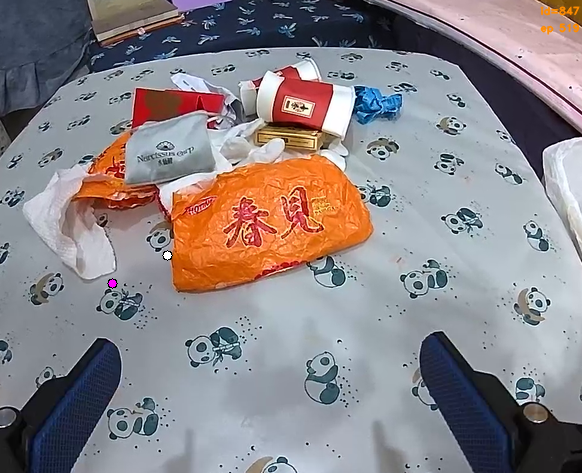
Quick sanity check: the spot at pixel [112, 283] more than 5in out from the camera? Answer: yes
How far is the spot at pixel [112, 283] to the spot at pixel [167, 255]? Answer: 1.9in
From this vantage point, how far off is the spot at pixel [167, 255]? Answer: 10.7in
